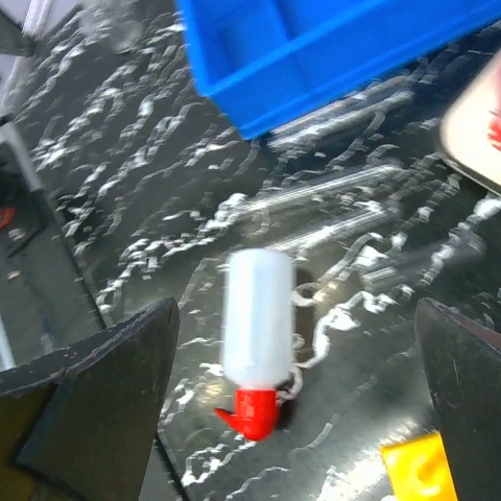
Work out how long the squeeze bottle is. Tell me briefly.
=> close to 148 mm
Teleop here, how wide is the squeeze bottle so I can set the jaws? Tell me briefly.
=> Best guess: 58 mm.
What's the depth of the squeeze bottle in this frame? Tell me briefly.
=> Looks like 325 mm.
